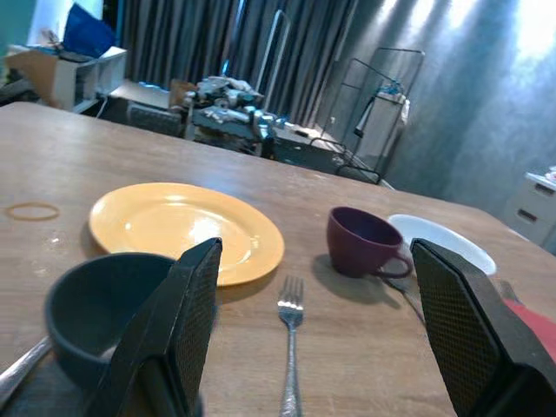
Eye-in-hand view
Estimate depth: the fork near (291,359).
27.8 cm
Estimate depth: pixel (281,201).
58.1 cm
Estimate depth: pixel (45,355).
22.1 cm
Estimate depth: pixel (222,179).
59.2 cm
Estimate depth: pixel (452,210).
88.8 cm
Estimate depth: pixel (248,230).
42.7 cm
